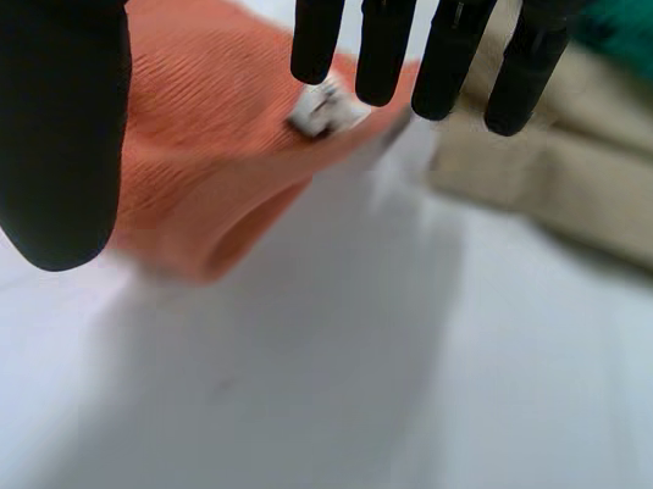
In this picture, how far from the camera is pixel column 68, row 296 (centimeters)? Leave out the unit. 14.4
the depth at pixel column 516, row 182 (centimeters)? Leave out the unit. 22.1
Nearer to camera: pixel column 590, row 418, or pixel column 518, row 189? pixel column 590, row 418
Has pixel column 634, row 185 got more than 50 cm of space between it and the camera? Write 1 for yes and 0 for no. 0
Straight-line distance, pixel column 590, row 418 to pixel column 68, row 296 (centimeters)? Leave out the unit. 18.1
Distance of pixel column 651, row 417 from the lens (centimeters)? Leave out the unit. 18.5
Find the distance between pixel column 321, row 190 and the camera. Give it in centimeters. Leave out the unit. 20.9
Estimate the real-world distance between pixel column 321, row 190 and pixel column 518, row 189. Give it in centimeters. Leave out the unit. 9.1
